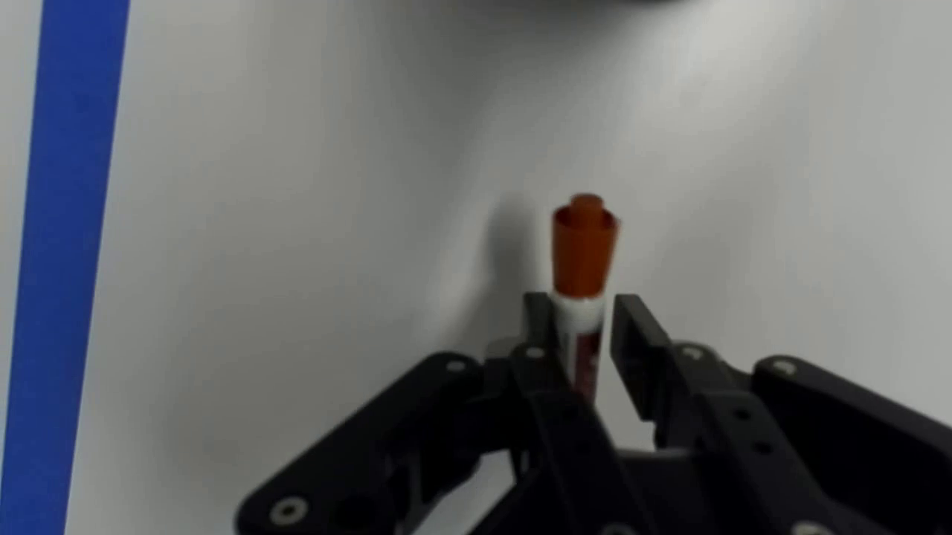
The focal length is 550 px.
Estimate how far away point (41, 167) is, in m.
0.173
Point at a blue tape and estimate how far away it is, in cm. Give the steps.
Location: (80, 24)
Edge pixels: (20, 262), (95, 271)
Size in pixels = sqrt((95 - 20)^2 + (271 - 262)^2) = 76 px
Actual size ≈ 2.4 cm
Distance from the camera = focal length * actual size / size in pixels = 550 * 2.4 / 76 = 17.4 cm
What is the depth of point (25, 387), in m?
0.190
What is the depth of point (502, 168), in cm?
18.2
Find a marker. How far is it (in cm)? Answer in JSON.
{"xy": [583, 221], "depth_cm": 14.5}
